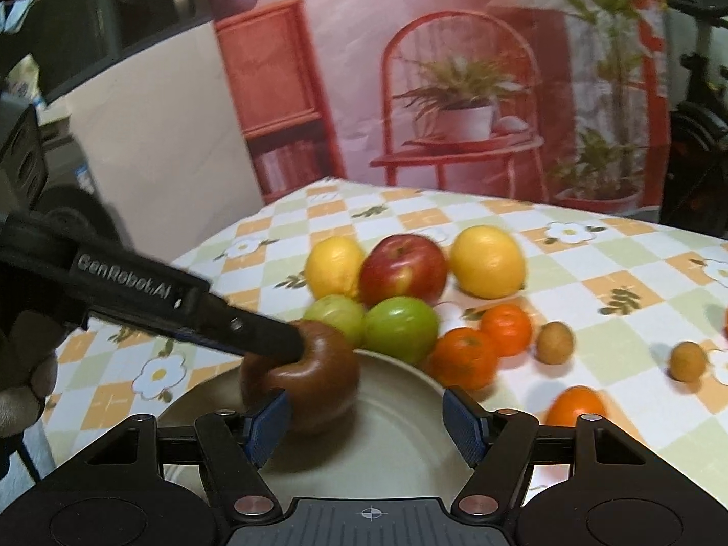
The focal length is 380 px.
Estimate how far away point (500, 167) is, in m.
0.90
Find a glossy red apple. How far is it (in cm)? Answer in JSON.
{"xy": [405, 264], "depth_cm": 25.6}
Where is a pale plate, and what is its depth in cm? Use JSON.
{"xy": [394, 448], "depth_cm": 19.3}
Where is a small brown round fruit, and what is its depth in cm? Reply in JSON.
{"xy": [556, 340], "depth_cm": 21.1}
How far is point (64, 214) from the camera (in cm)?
85.7
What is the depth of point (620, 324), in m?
0.24
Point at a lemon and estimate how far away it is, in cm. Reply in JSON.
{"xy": [487, 264], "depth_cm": 26.8}
